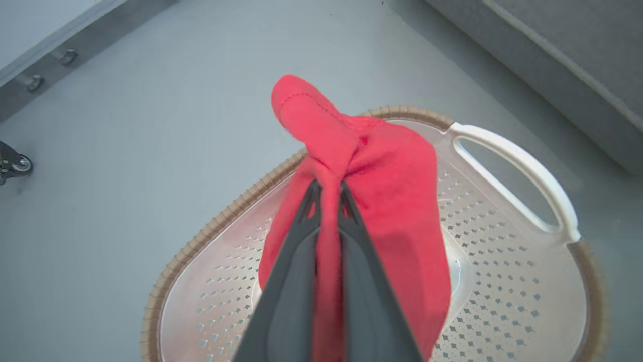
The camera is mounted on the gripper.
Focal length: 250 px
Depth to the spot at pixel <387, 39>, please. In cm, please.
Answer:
43.1
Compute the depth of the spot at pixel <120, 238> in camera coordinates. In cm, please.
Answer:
38.5
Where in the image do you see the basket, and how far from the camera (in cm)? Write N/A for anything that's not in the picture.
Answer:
<503, 301>, 23.9 centimeters
